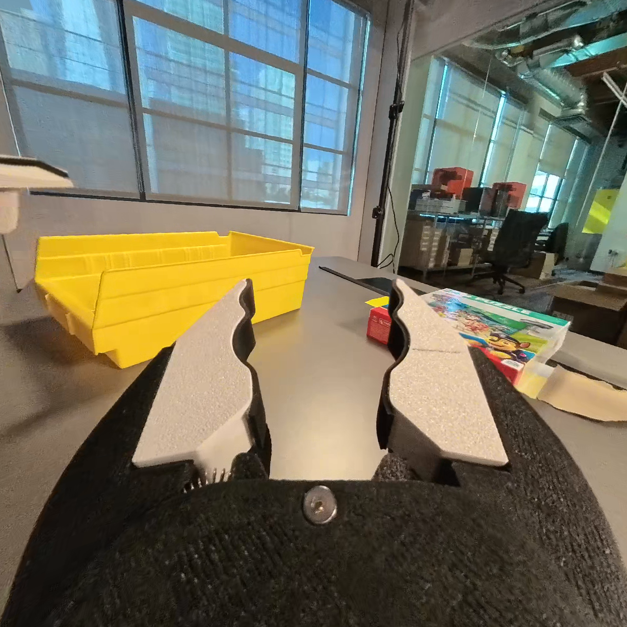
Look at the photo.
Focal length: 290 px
- what is distance of the yellow bin at pixel (166, 296) to the camera
In centimeters, please.
= 28.9
- Give me the range from the camera to the colourful puzzle box at pixel (499, 326). In centimeters, please.
= 35.2
- For the grey table at pixel (314, 389) and the black strip at pixel (369, 282), whose distance to the camera is larger?
= black strip
